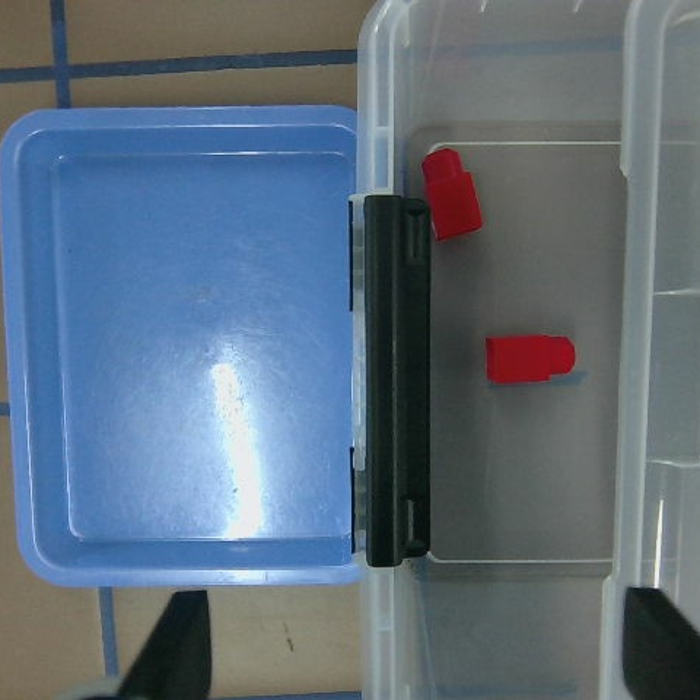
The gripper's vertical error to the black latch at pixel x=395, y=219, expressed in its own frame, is 4.1 inches up.
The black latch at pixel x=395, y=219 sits 7.8 inches from the gripper's fingertips.
